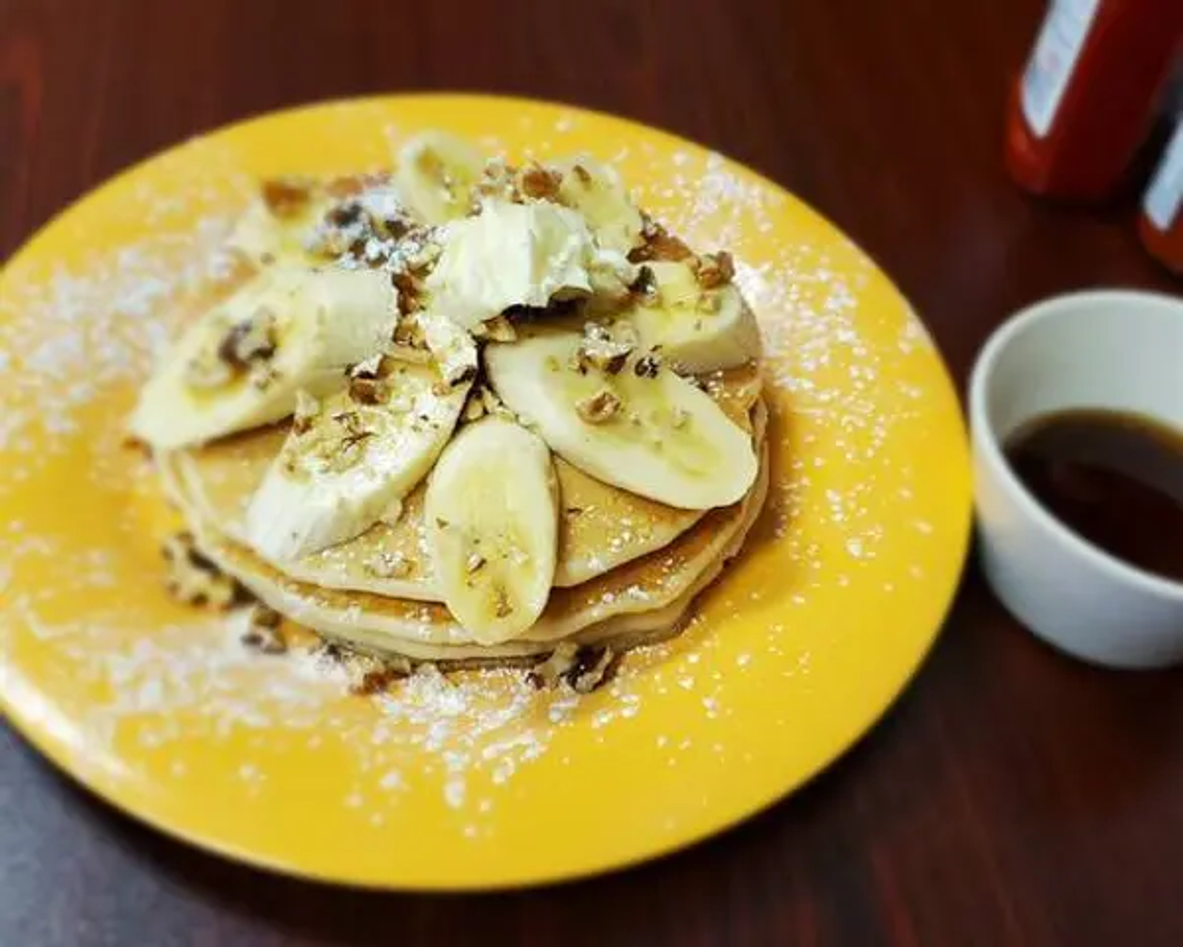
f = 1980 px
Q: Can you tell how far the stack of pancakes is from the camera? In cm, please.
A: 44.7 centimeters
Q: Could you tell me how far apart the pancake @ (499, 474) and the whipped butter dollop @ (519, 261) really are? In cm, please.
A: 5.0 centimeters
Q: Can you tell how far the whipped butter dollop is from the camera? In cm, please.
A: 44.9 centimeters
Q: Report the depth value at the banana slice @ (624, 419). In cm, please.
A: 44.7 centimeters
